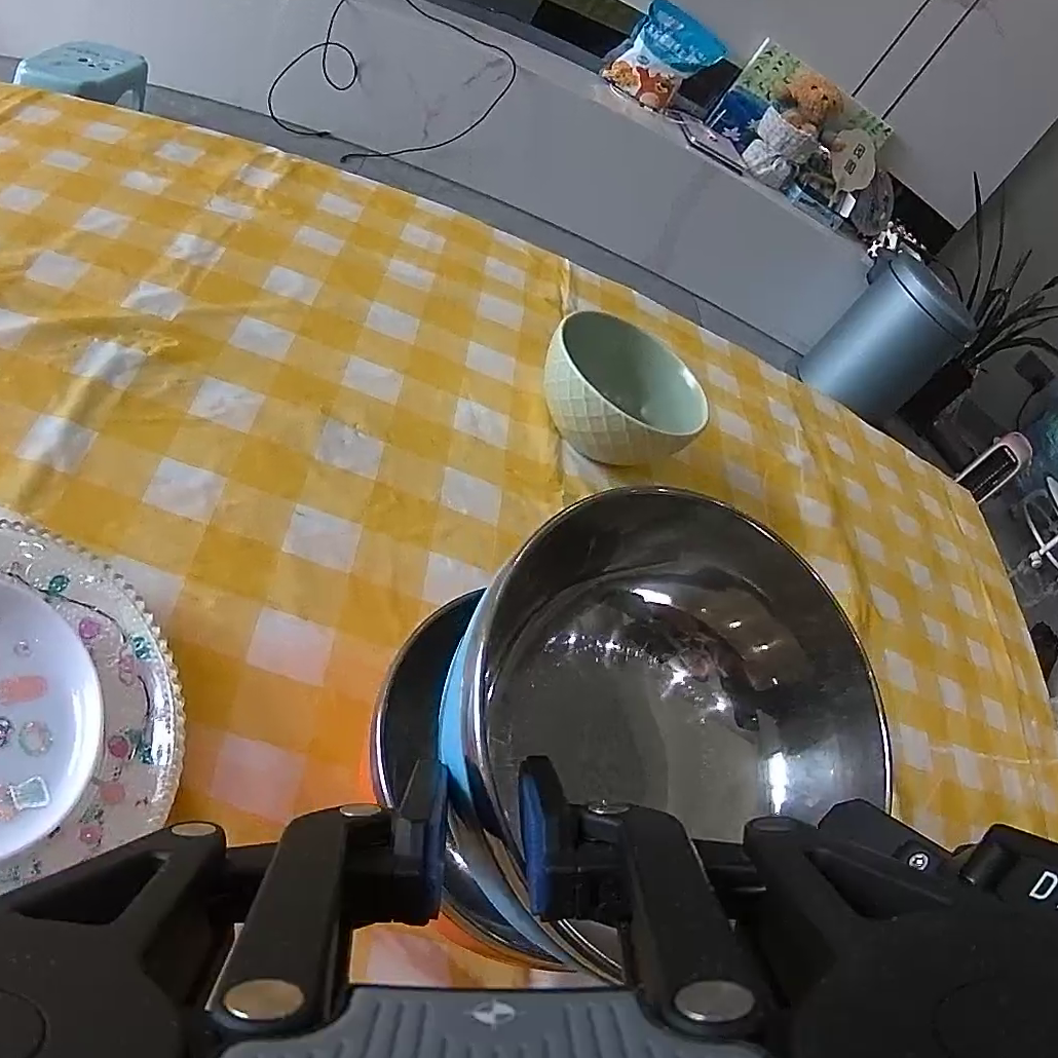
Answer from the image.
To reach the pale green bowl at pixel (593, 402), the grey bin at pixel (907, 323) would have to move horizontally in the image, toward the left.
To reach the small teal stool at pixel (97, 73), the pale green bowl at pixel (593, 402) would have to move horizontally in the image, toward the left.
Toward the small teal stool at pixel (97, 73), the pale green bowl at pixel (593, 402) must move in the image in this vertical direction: up.
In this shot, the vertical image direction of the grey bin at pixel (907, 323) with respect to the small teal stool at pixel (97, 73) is down.
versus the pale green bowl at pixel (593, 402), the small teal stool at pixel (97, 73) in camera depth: farther
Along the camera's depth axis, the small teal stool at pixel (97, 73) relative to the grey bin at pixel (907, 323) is closer.
